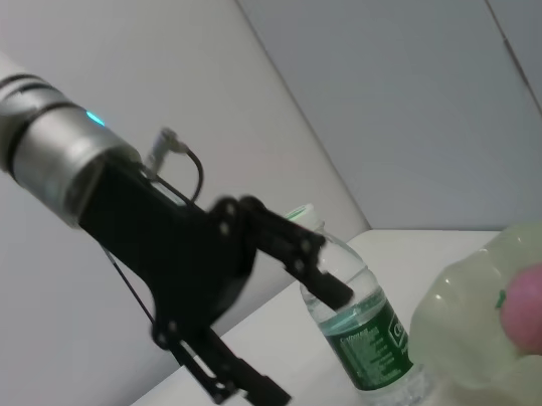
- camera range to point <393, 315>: 19.1 inches
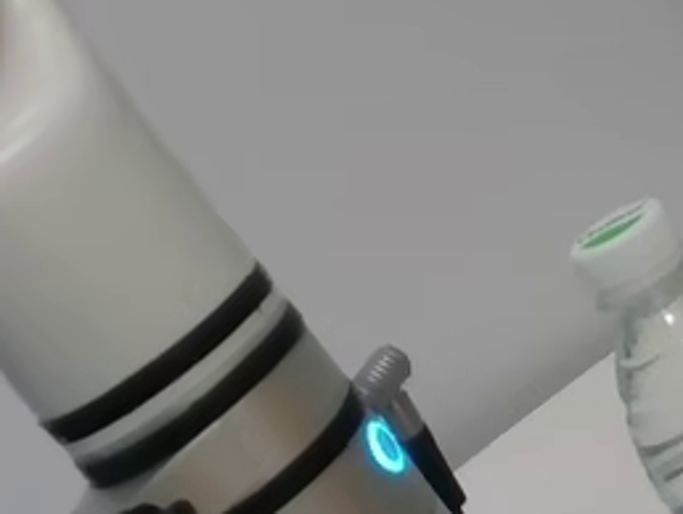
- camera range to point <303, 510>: 13.9 inches
